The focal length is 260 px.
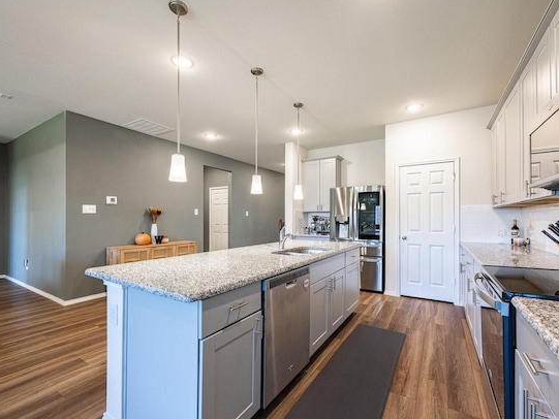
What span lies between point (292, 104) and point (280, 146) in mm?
1948

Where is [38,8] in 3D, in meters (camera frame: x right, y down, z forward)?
(-1.66, -1.38, 1.83)

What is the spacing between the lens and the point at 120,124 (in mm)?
4106

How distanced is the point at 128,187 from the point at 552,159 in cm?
487

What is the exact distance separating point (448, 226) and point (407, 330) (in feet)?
5.42

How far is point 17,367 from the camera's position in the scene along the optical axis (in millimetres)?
2124

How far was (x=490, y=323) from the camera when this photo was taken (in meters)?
1.49

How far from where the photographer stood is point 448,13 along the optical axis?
1.83 meters

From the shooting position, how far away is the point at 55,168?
378 centimetres

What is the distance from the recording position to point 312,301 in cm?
210

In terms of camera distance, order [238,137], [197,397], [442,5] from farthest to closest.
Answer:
[238,137]
[442,5]
[197,397]

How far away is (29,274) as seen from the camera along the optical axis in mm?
4355

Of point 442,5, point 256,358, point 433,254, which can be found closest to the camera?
point 256,358

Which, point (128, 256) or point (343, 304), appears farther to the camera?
point (128, 256)

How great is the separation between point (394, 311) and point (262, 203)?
15.9 feet

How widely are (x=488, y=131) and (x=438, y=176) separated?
0.78 m

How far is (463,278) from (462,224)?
0.80 meters

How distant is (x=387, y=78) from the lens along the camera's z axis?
8.93ft

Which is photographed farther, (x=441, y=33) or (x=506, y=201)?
(x=506, y=201)

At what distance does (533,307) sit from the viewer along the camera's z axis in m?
1.01

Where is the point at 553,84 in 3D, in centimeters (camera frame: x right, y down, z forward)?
(165, -75, 155)

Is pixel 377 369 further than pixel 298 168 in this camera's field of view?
No

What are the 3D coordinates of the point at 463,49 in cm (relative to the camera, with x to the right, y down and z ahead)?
(157, -137, 221)
